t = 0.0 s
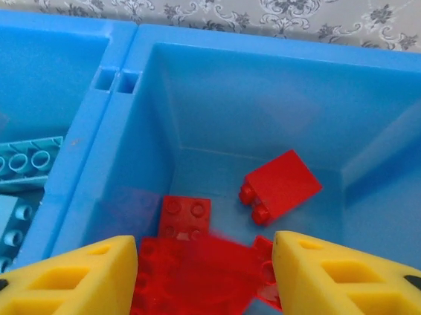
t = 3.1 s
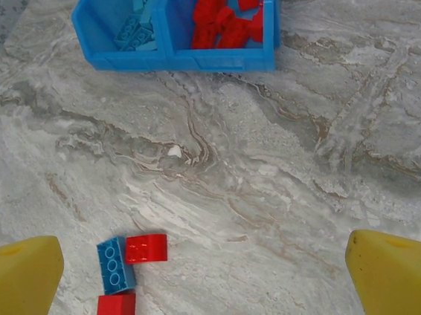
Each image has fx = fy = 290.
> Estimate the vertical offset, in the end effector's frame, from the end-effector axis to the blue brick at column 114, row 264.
Down: 22.6 cm
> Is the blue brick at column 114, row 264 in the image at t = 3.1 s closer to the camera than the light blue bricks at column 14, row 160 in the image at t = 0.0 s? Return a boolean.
False
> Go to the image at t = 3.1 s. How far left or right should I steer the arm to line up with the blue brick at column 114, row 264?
Left: 10.8 cm
